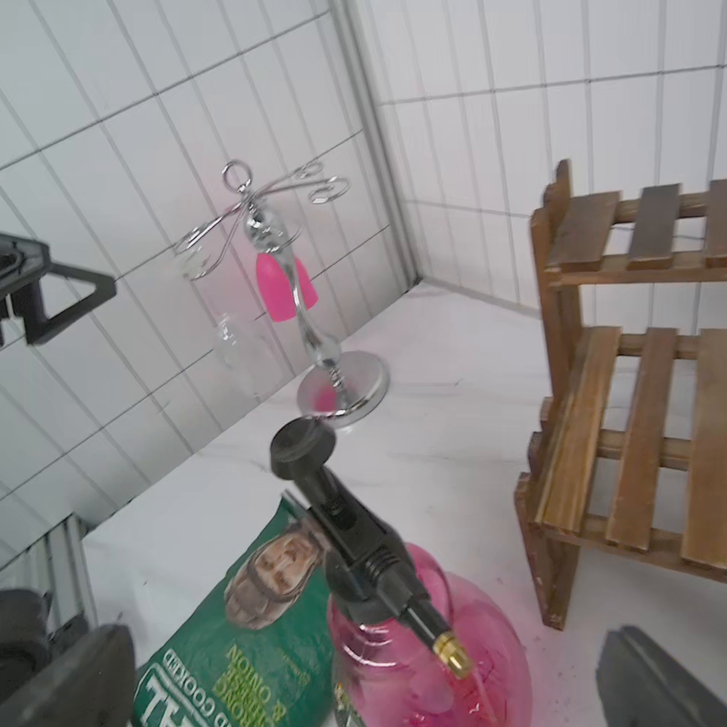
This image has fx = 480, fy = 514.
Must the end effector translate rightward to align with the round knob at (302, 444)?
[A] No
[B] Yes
A
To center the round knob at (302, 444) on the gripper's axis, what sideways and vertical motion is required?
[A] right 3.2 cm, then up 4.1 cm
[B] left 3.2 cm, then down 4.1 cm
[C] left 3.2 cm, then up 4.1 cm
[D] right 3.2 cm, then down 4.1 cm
B
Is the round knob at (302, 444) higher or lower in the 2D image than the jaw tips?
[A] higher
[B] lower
A
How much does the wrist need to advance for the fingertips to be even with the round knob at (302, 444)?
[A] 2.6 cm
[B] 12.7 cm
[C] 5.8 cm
B
